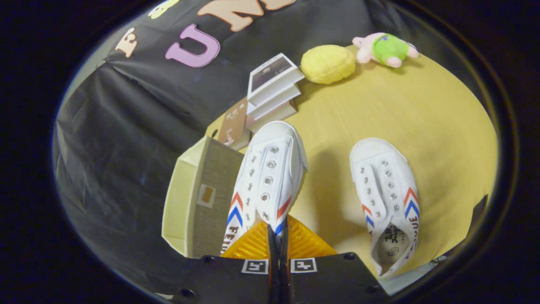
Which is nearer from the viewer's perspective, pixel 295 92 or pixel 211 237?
pixel 211 237

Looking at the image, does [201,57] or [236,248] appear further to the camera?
[201,57]

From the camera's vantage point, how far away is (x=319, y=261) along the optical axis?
58 mm

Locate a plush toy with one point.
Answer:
[386,48]

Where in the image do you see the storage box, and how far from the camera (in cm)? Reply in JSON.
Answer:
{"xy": [196, 205], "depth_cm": 21.0}

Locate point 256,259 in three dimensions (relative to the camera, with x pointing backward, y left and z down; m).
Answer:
(-0.073, 0.010, 0.077)

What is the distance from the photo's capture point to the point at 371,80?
29.1 centimetres

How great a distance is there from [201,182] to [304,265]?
0.223 m

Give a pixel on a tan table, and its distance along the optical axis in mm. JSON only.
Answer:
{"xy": [396, 107], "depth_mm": 223}

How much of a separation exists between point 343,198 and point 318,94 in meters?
0.326

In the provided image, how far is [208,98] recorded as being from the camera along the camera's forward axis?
35.62 inches

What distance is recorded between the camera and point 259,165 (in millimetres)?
151

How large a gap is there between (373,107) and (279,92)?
24.1 cm

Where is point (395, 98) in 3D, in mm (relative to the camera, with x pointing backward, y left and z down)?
(-231, -272, -143)

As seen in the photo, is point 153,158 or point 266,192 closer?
point 266,192

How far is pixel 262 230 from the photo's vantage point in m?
0.111

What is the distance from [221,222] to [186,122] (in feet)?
3.272

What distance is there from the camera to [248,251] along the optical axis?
82mm

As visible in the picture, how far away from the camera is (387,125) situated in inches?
8.91

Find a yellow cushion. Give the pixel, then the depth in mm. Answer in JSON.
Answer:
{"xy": [327, 64], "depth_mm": 310}

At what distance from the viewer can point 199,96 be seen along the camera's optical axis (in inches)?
34.78
